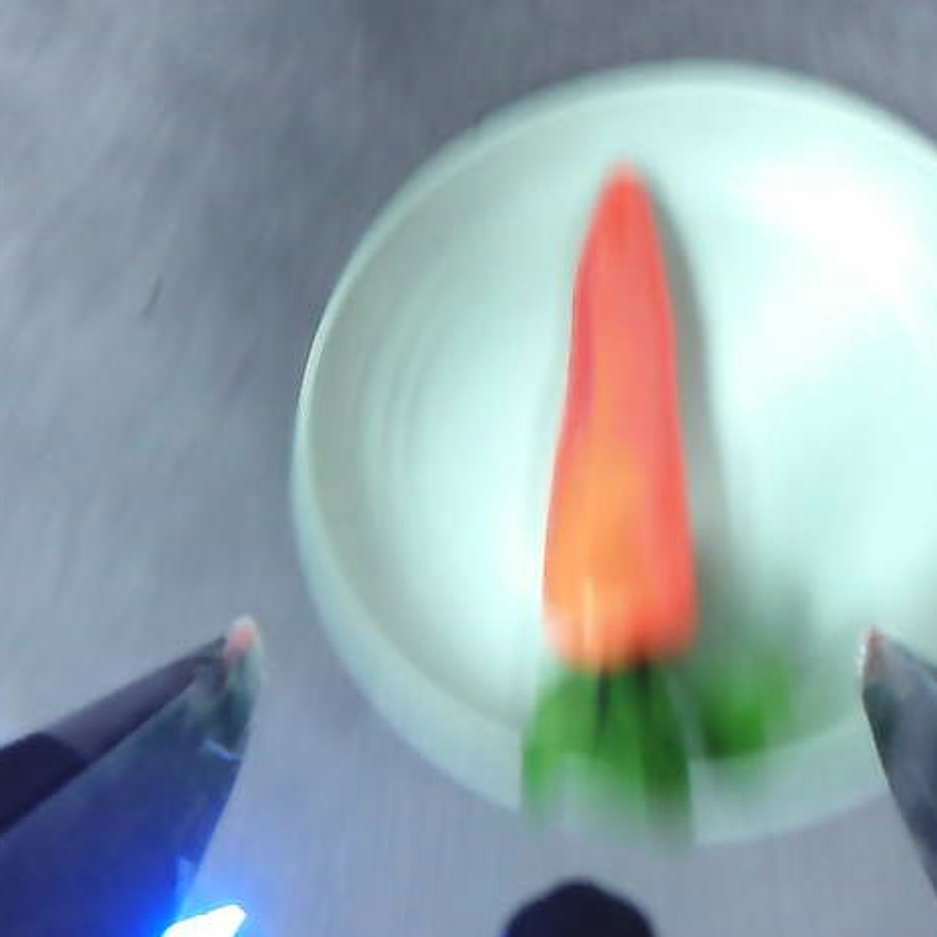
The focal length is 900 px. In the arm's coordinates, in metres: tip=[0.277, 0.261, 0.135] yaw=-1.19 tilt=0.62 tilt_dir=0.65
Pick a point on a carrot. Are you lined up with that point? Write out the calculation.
Carrot: at (617, 551)
Spot straight below the gripper: (627, 665)
Offset right in the picture ≈ -0.001 m
Offset up in the picture ≈ 0.026 m
Picture right, in the arm's axes = (cos(yaw), sin(yaw)) = (cos(-1.19), sin(-1.19)) = (0.372, -0.928)
Picture up, in the arm's axes = (-sin(yaw), cos(yaw)) = (0.928, 0.372)
Move = offset right × picture right + offset up × picture up = -0.001 × (0.372, -0.928) + 0.026 × (0.928, 0.372) = (0.024, 0.011) m
New position = tip + move = (0.277, 0.261) + (0.024, 0.011) = (0.301, 0.272) m
Length of the move = √(0.024² + 0.011²) = 0.026 m
Lined up (within 0.02 m)? 0.026 ≥ 0.02, so no
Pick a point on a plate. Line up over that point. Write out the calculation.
Plate: at (883, 409)
Spot straight below the gripper: (627, 665)
Offset right in the picture ≈ 0.066 m
Offset up in the picture ≈ 0.068 m
Picture right, in the arm's axes = (cos(yaw), sin(yaw)) = (cos(-1.19), sin(-1.19)) = (0.372, -0.928)
Picture up, in the arm's axes = (-sin(yaw), cos(yaw)) = (0.928, 0.372)
Move = offset right × picture right + offset up × picture up = 0.066 × (0.372, -0.928) + 0.068 × (0.928, 0.372) = (0.088, -0.036) m
New position = tip + move = (0.277, 0.261) + (0.088, -0.036) = (0.365, 0.225) m
Length of the move = √(0.088² + (-0.036)²) = 0.095 m
Lined up to begin with (within 0.02 m)? 0.095 ≥ 0.02, so no
